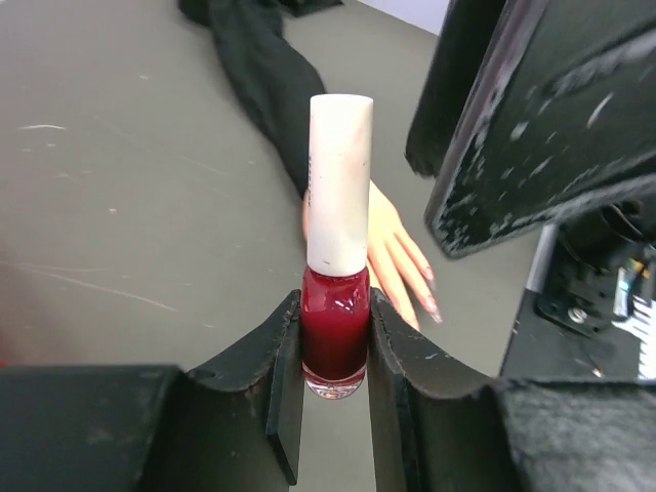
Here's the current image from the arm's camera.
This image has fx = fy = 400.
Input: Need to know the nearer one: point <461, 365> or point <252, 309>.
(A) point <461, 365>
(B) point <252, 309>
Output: A
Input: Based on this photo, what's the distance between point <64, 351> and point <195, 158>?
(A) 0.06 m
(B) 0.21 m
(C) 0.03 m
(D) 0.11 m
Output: B
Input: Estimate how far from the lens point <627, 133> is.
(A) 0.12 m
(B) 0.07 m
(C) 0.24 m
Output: B
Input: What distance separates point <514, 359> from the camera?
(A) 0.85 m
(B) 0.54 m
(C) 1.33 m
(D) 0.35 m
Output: D
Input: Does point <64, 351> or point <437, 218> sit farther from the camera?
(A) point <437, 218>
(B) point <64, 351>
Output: B
